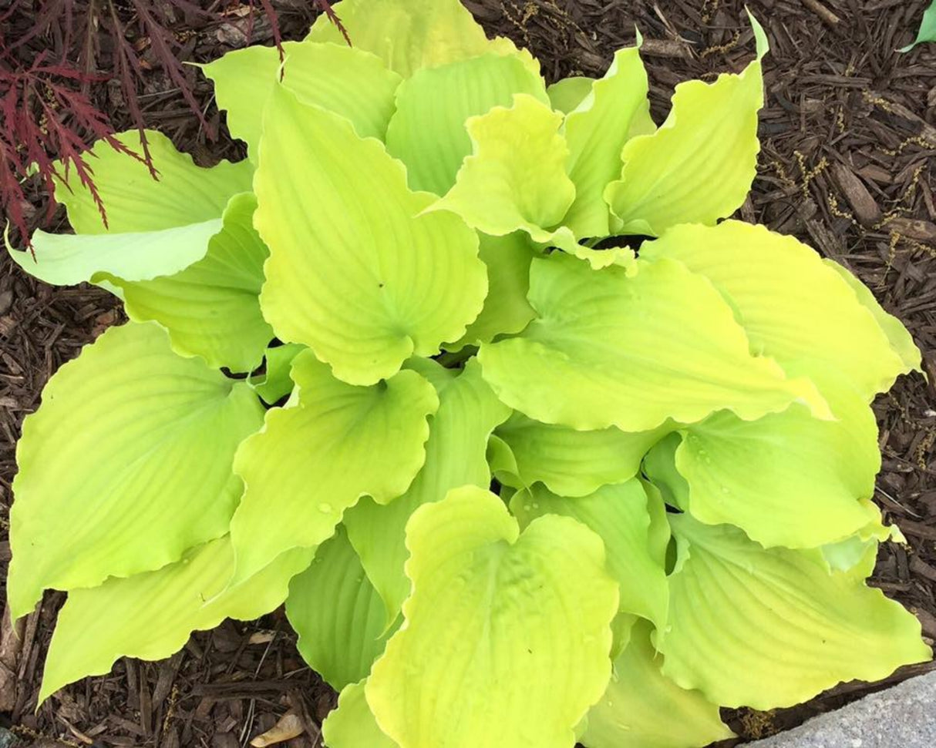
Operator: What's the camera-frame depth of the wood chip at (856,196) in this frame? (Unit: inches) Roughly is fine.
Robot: 42 in
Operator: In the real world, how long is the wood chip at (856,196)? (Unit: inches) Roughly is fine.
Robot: 2 in
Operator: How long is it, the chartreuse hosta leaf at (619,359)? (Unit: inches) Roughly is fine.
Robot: 8 in
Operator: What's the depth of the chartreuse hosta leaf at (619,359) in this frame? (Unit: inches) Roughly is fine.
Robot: 33 in
